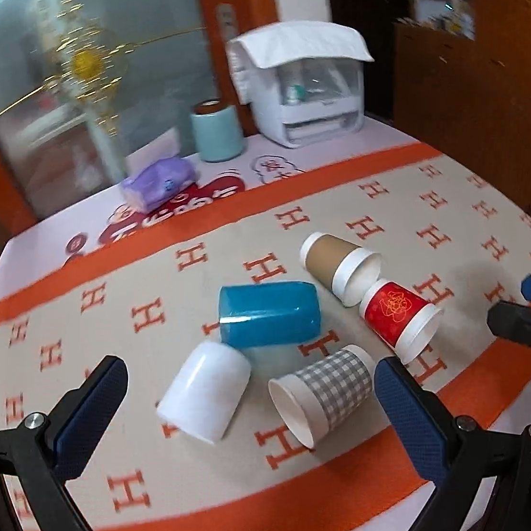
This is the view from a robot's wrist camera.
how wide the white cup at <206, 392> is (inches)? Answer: About 2.5 inches.
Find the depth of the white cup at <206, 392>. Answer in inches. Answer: About 9.6 inches.
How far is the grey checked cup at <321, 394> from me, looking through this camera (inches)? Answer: About 8.4 inches.
